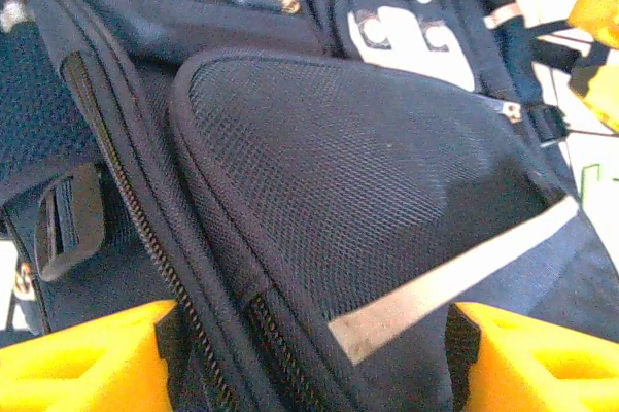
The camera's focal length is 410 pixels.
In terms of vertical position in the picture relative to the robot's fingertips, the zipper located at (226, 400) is further down.
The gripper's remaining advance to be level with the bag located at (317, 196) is 1.5 inches.
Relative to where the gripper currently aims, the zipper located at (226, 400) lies 0.7 inches to the left and 0.1 inches down.
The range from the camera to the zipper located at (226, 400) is 3.1 inches.
